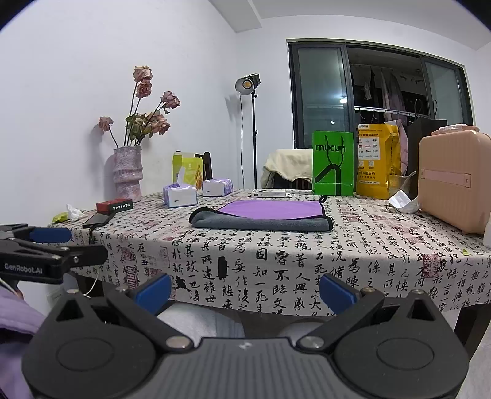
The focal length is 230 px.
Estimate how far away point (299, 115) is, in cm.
222.6
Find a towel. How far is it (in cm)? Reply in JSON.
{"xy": [290, 164], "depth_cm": 173.9}
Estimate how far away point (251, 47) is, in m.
2.040
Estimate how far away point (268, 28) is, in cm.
193.3
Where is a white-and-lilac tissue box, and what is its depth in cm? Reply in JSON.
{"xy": [183, 194], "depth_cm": 71.5}
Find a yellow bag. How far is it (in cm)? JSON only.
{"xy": [379, 146], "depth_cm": 76.8}
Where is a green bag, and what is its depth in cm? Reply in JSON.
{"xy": [331, 147], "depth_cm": 85.9}
